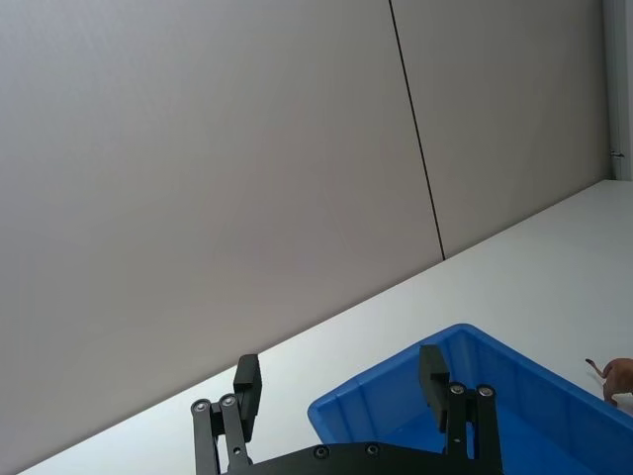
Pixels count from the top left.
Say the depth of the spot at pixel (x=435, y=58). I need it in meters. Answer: 0.601m
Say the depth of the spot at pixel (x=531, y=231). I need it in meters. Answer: 0.677m
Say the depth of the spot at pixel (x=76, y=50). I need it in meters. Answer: 0.431m
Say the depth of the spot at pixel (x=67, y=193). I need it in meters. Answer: 0.451m
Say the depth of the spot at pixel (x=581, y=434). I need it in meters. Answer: 0.278m
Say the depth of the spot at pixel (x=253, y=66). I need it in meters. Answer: 0.505m
